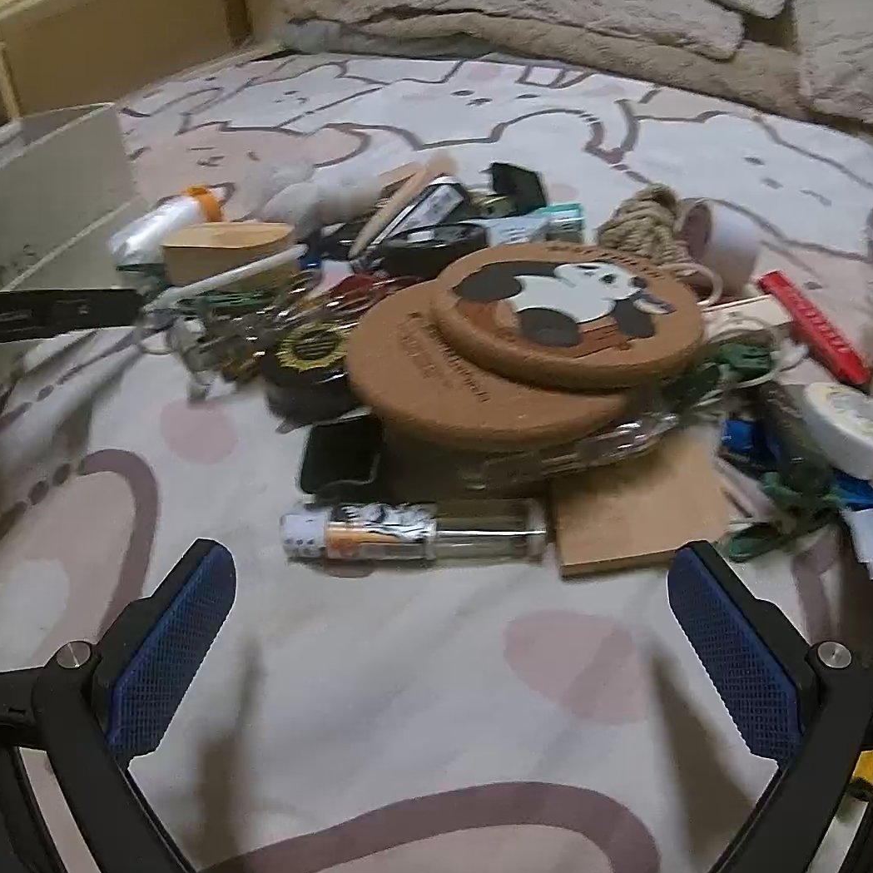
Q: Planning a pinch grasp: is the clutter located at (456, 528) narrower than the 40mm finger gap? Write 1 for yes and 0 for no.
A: 1
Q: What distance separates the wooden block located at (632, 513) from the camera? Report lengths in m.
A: 0.144m
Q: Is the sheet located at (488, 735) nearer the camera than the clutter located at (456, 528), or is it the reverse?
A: The sheet
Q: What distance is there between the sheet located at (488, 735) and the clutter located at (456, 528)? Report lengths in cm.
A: 6.0cm
